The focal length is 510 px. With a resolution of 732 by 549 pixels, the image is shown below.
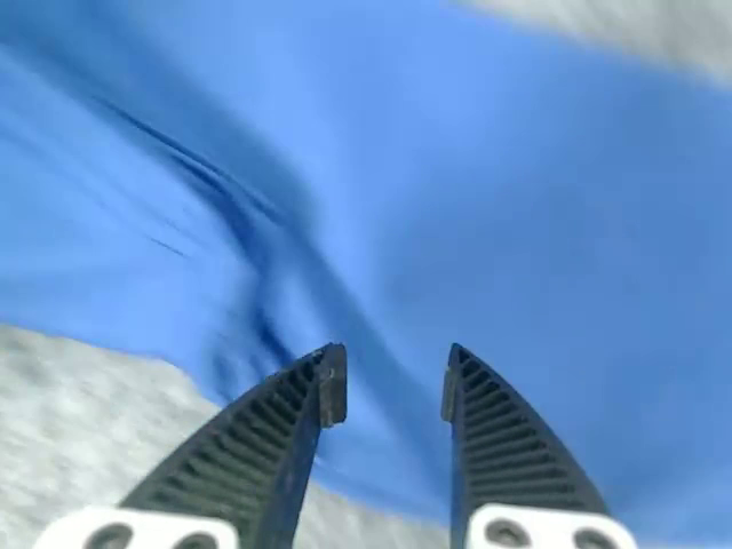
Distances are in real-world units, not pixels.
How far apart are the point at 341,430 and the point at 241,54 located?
0.396 feet

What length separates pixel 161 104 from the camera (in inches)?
5.79

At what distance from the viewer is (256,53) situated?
0.145 meters

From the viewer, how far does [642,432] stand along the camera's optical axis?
182mm

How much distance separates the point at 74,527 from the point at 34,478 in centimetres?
12.7

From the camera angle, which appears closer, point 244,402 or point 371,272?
point 244,402

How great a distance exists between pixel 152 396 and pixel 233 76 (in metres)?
0.102

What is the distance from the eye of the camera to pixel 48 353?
160 millimetres

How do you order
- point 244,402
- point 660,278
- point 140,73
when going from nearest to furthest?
1. point 244,402
2. point 140,73
3. point 660,278

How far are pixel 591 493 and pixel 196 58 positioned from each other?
0.142 m

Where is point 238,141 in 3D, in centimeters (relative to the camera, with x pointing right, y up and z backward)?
(-4.0, 3.9, -15.1)

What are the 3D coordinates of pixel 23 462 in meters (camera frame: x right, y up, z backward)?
(-0.115, -0.061, -0.168)

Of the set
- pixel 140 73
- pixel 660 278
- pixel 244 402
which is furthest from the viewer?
pixel 660 278

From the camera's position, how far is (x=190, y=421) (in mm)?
169

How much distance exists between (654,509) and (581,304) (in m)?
0.086

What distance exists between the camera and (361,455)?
17.6cm

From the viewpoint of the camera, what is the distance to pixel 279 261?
15.9cm

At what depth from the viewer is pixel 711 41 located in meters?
0.154

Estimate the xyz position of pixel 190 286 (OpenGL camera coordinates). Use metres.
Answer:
(-0.057, -0.003, -0.159)

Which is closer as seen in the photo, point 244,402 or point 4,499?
point 244,402

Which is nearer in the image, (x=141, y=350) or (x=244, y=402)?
(x=244, y=402)

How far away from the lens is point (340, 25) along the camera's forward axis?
0.145 meters

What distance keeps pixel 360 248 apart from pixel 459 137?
0.045m
